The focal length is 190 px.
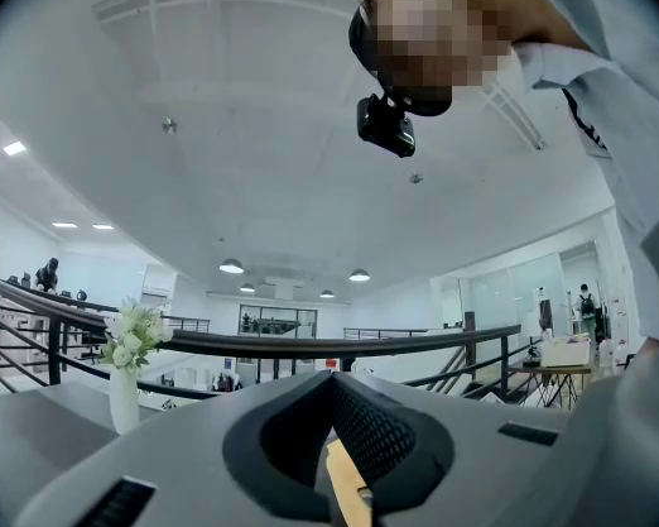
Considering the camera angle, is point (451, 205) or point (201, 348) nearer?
point (201, 348)

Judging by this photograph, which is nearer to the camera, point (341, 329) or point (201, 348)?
point (201, 348)

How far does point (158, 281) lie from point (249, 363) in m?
4.187

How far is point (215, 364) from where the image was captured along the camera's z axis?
594.7cm

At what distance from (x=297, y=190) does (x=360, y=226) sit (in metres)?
1.652

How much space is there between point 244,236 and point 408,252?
13.373ft

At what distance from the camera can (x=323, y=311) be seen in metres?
6.468

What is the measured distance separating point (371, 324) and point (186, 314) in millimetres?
5771

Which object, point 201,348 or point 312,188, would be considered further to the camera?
point 312,188

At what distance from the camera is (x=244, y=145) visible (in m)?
2.515

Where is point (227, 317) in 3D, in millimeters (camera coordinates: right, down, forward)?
(-3593, 1874, 6117)

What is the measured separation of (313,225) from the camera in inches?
169.77

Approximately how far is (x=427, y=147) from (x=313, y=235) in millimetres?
3100

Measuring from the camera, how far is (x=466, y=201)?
9.640 feet

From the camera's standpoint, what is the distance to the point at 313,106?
2.045 meters

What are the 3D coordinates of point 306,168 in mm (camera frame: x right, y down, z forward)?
(-385, -1553, 2963)

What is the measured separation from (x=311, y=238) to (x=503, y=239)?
398.7cm

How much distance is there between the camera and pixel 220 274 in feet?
19.629

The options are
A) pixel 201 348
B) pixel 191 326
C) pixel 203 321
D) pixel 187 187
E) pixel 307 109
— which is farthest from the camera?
pixel 203 321

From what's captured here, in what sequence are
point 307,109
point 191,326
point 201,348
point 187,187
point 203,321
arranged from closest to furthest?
point 201,348 → point 307,109 → point 187,187 → point 191,326 → point 203,321

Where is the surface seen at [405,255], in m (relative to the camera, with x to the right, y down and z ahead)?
(1.770, -0.190, 4.238)

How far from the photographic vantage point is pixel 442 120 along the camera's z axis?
6.508 ft

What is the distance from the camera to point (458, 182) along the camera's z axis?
9.431 feet
